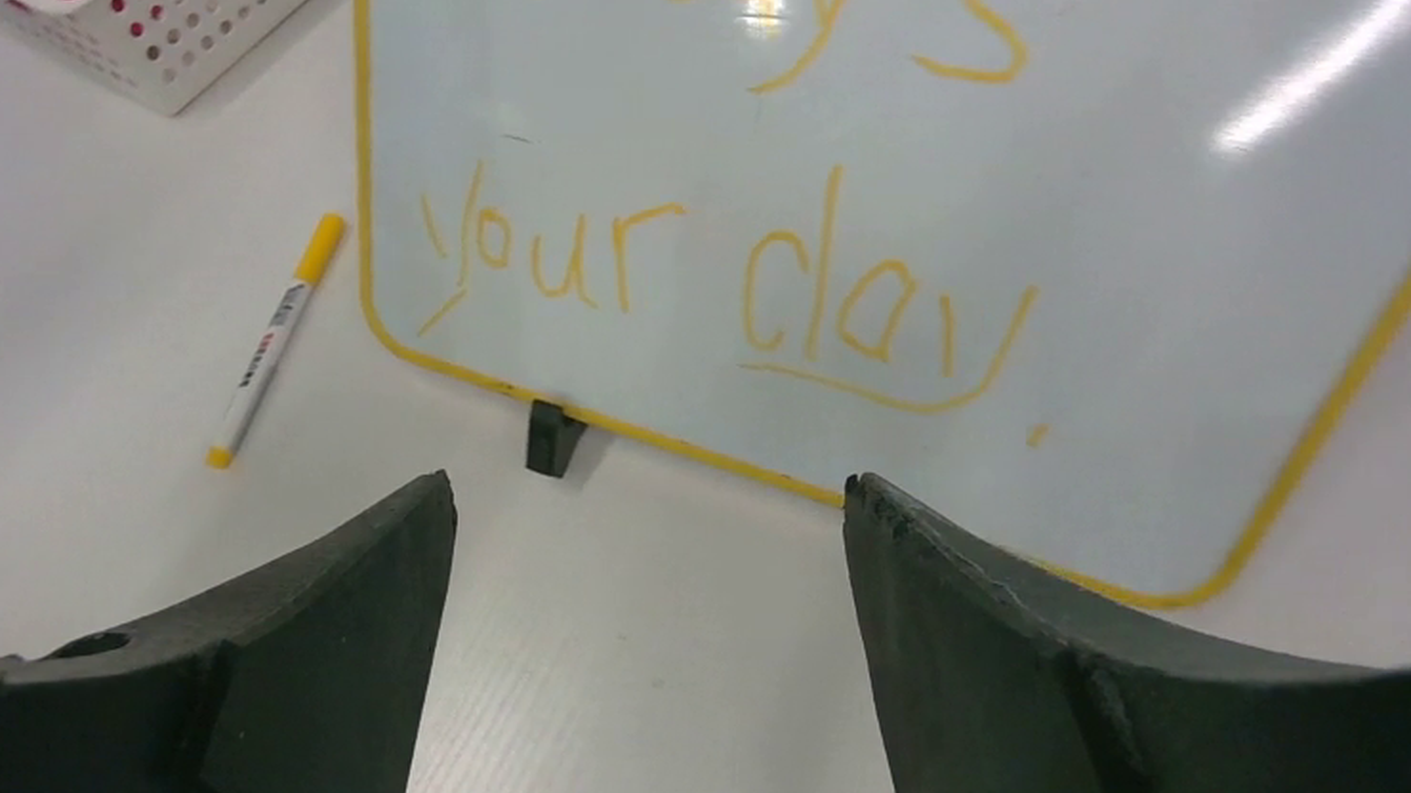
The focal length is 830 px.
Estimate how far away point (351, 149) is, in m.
0.46
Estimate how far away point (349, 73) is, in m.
0.49
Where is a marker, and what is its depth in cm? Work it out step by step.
Position in the image: (330, 229)
Edges: (213, 465), (336, 215)
Span in pixels = √((336 - 213)² + (465 - 215)²) = 279 px
Physical span ≈ 14.0 cm
Distance from the camera = focal length × physical span / span in pixels = 830 × 14.0 / 279 = 41.6 cm
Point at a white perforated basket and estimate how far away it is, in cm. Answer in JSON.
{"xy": [151, 35], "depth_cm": 44.4}
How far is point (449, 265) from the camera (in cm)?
33.3
